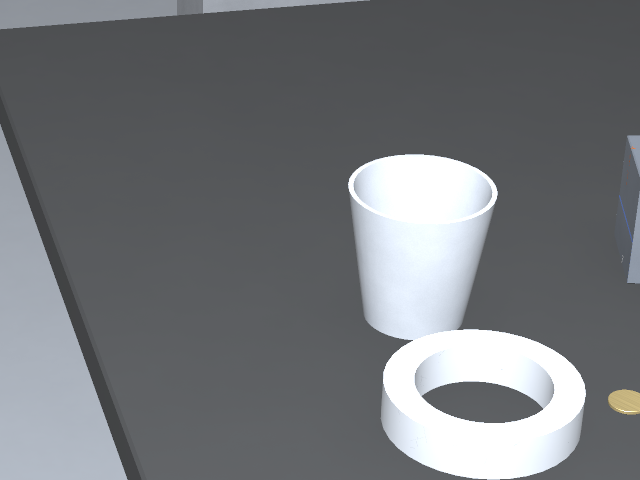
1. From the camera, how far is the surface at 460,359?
1094 millimeters.
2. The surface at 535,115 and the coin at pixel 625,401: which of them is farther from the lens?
The surface at 535,115.
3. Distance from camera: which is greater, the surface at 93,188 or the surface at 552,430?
The surface at 93,188.
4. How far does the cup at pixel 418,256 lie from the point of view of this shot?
1100 millimeters.
